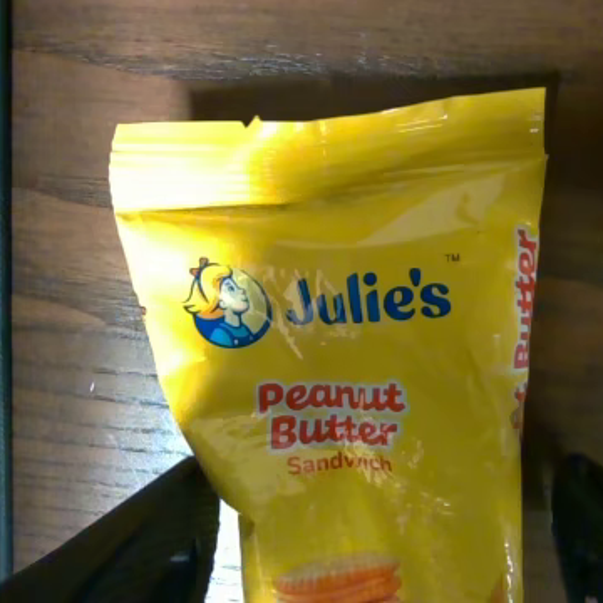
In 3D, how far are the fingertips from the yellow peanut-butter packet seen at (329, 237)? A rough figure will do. Roughly 5 centimeters
